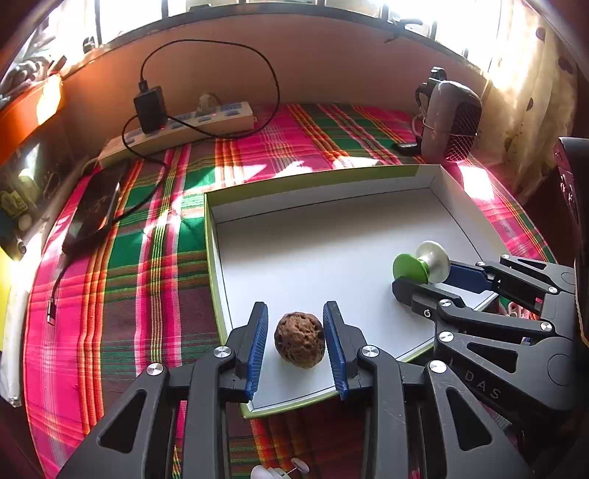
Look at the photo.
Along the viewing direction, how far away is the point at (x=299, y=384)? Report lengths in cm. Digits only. 11.4
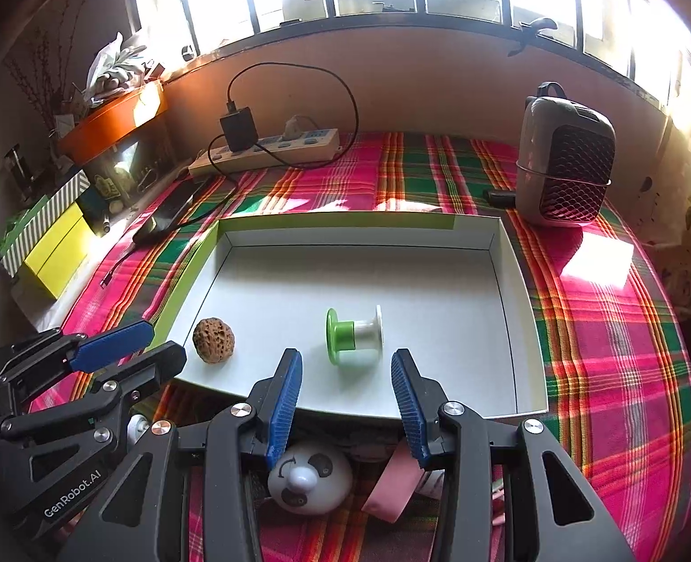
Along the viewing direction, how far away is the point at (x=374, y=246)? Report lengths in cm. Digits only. 22.5
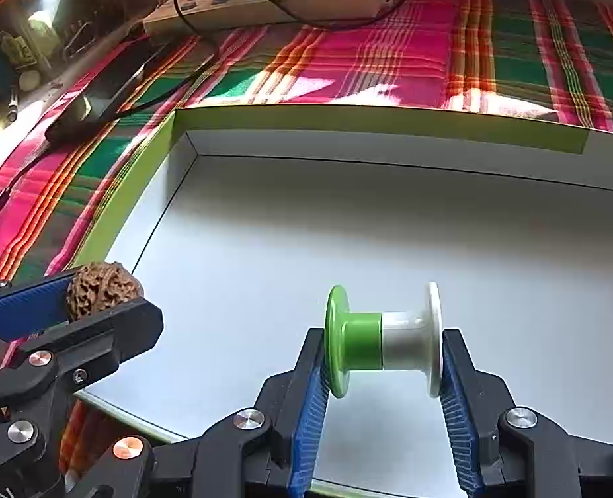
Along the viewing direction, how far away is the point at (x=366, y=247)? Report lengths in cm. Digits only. 16.6
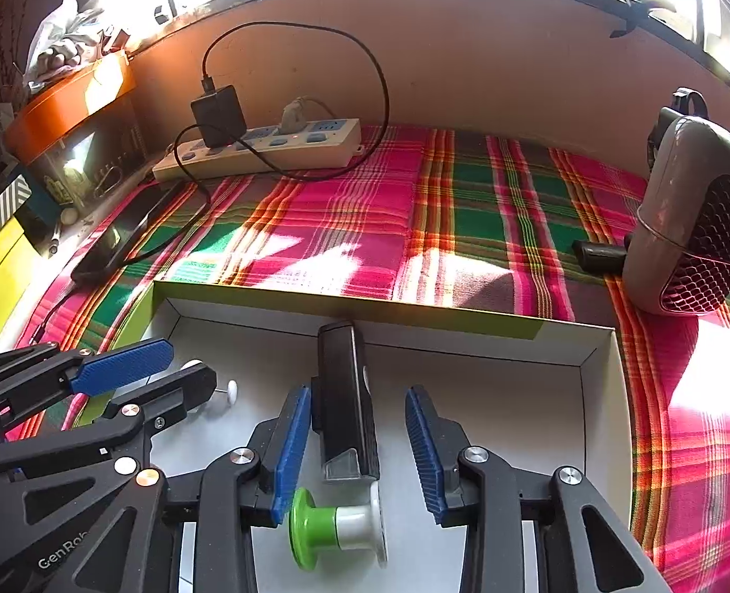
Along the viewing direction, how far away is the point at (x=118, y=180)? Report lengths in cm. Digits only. 37.9
